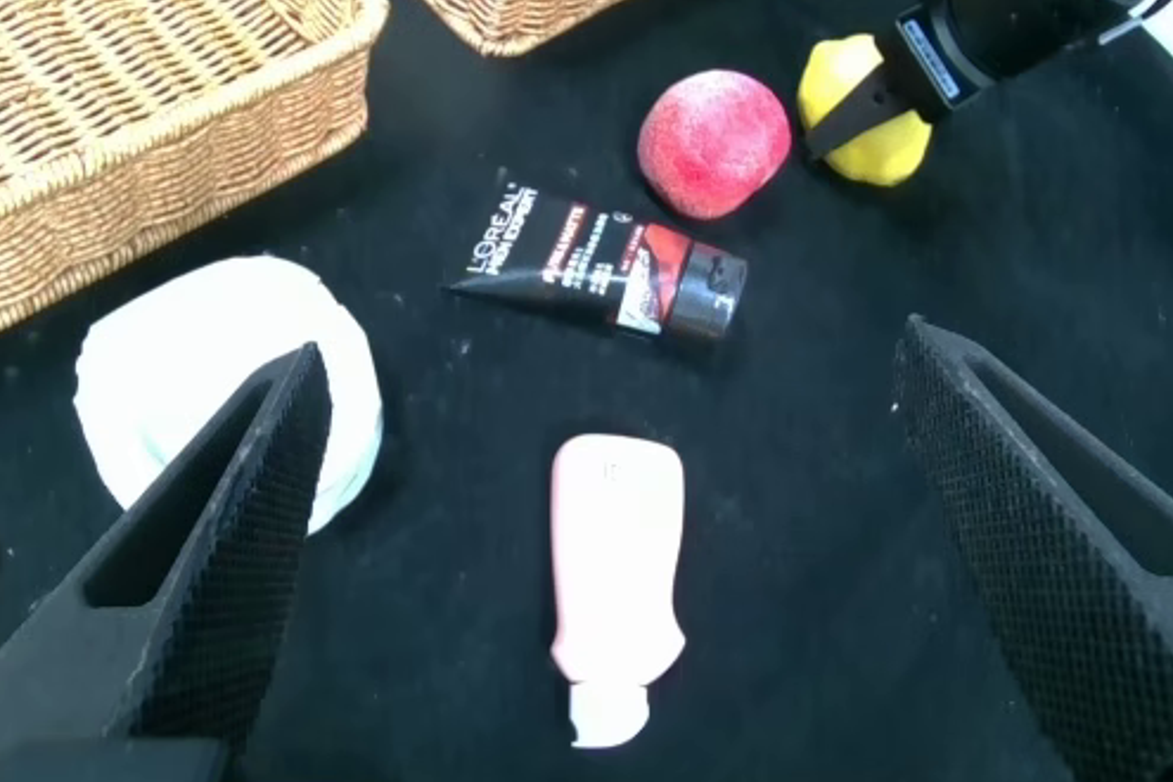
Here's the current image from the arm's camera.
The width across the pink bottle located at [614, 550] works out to 4.6 centimeters.
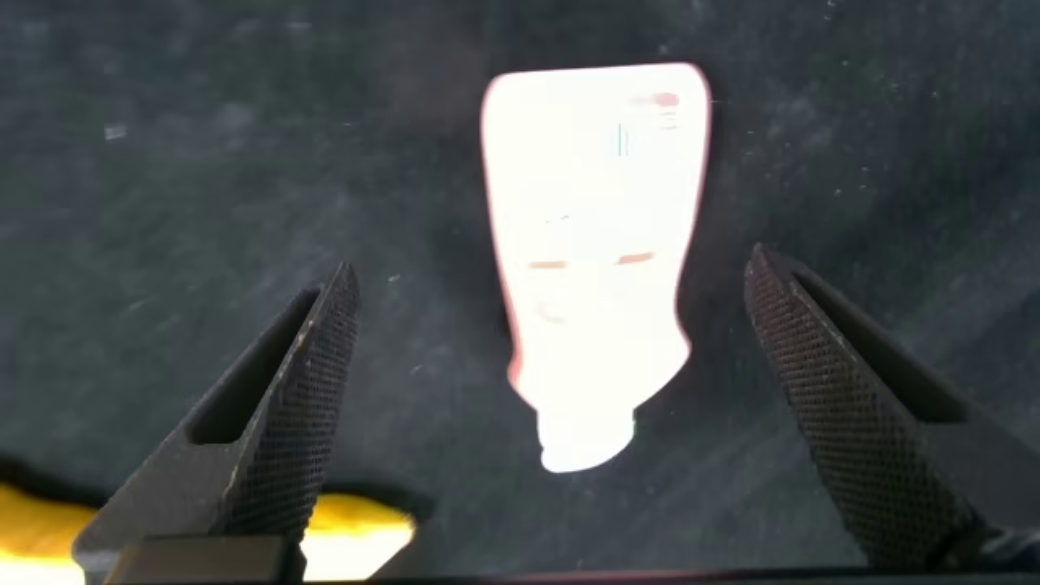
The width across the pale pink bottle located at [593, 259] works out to 5.0 centimeters.
